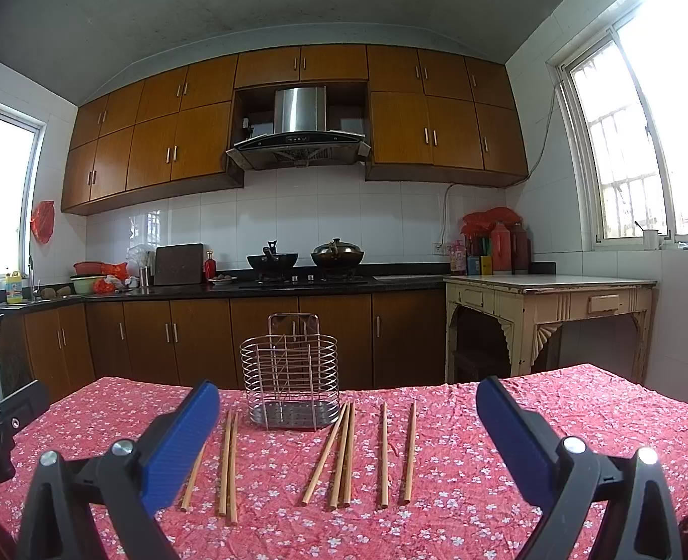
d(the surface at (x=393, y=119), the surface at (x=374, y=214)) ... 2.2 feet
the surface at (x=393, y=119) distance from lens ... 5.6 feet
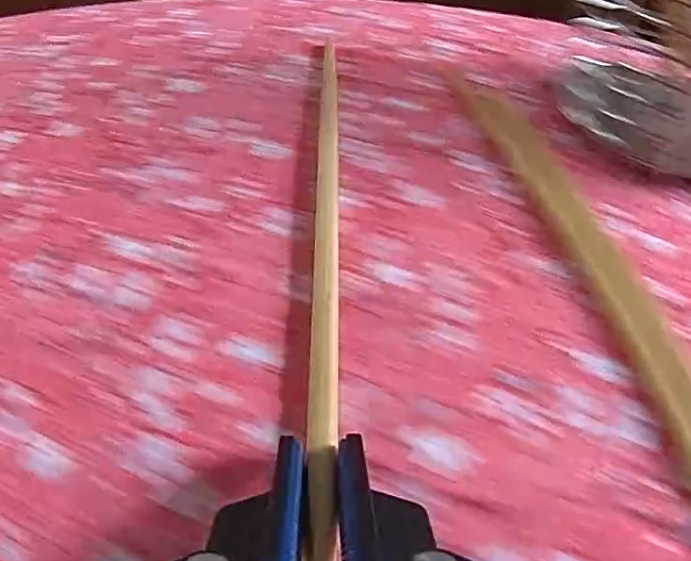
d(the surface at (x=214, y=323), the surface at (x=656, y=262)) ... 0.5 feet
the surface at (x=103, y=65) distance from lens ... 0.8 feet
